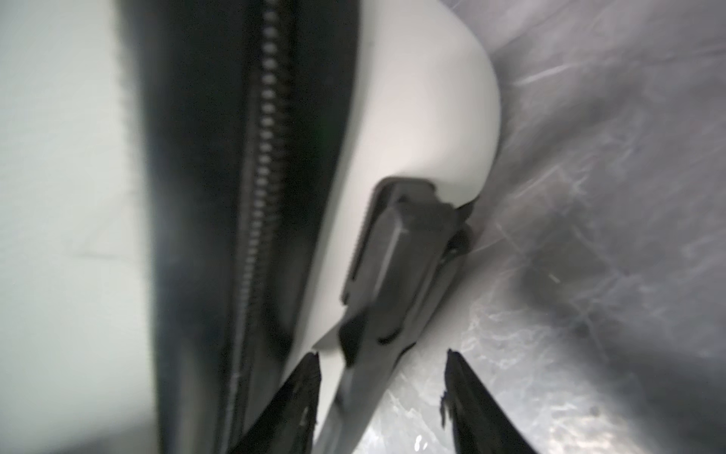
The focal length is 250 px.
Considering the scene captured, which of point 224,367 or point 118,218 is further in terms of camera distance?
point 224,367

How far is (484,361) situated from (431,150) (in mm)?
104

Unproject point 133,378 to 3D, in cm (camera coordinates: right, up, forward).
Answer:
(-6.1, -3.7, 6.3)

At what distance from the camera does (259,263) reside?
0.204 ft

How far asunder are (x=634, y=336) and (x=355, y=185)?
99 mm

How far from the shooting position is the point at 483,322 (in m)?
0.12

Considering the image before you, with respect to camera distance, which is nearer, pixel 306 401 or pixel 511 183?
pixel 306 401

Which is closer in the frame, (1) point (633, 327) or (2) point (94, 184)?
(2) point (94, 184)

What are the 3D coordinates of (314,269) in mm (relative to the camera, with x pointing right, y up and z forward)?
(-19, -14, 76)

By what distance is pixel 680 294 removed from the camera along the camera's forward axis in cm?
7.4

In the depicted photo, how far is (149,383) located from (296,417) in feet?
0.13

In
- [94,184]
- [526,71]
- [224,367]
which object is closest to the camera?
[94,184]

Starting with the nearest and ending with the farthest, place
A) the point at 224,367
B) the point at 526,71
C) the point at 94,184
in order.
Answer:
the point at 94,184 < the point at 224,367 < the point at 526,71

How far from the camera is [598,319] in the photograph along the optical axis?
0.09 metres

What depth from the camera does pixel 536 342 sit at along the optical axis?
10.5 centimetres

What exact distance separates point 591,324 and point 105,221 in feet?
0.45

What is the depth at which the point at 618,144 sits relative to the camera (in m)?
0.08

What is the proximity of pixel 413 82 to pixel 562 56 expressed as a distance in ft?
0.24

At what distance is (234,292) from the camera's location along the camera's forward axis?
2.44 inches

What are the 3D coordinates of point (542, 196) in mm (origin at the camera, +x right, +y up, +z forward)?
(65, 9, 102)

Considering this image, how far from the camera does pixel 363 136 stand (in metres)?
0.06

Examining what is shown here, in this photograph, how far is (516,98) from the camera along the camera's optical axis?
0.11 m

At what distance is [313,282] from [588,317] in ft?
0.32
